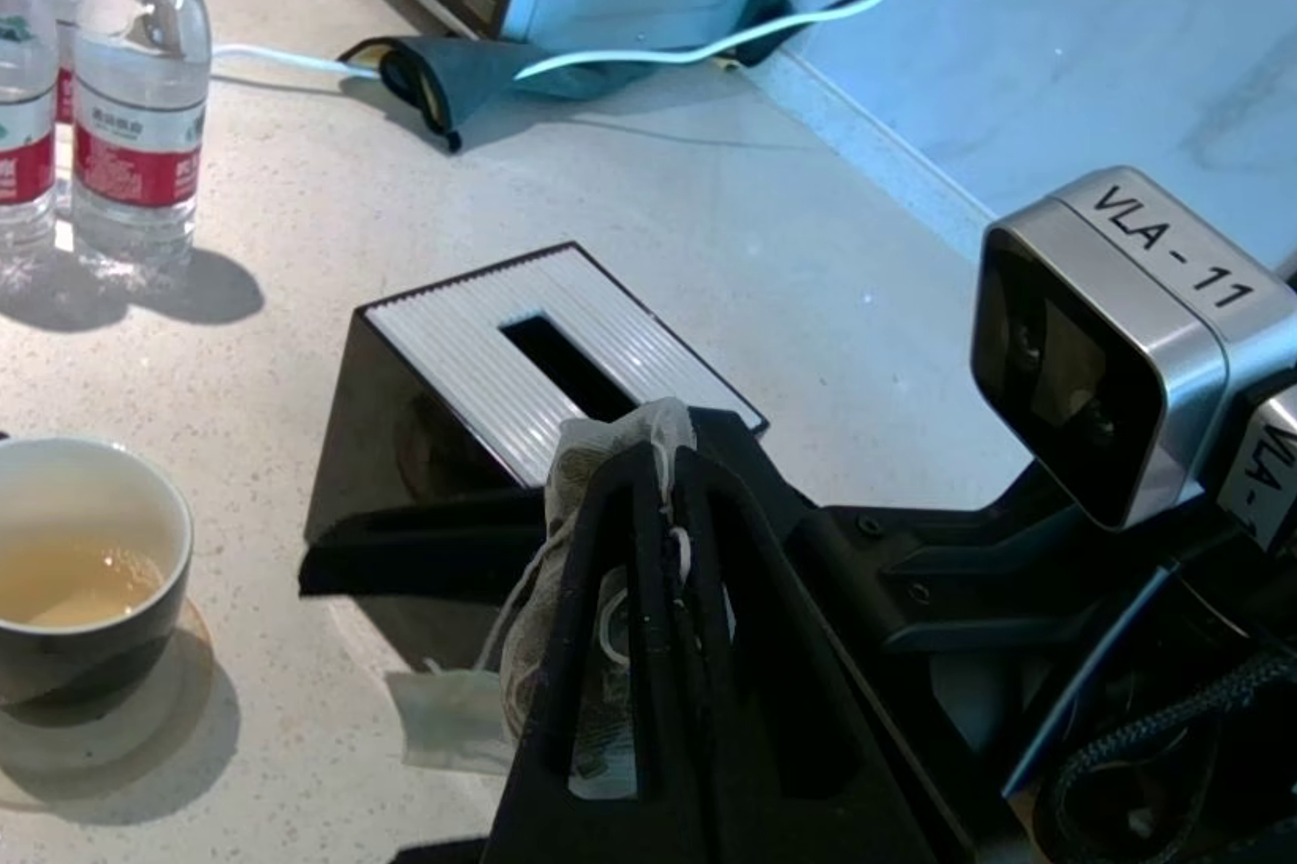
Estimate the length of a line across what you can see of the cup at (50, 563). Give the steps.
Actual span: about 10.3 cm
Opposite edges: (42, 705), (58, 437)
Span in the image = sqrt((58 - 42)^2 + (705 - 437)^2) = 268 px
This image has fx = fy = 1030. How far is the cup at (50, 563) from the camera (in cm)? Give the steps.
Distance from the camera = focal length * actual span / span in the image = 1030 * 10.3 / 268 = 39.6 cm
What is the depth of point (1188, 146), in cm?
81.6
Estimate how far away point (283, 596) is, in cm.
49.7
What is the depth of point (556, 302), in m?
0.46
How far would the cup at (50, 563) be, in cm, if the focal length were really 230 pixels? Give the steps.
Distance from the camera = focal length * actual span / span in the image = 230 * 10.3 / 268 = 8.8 cm
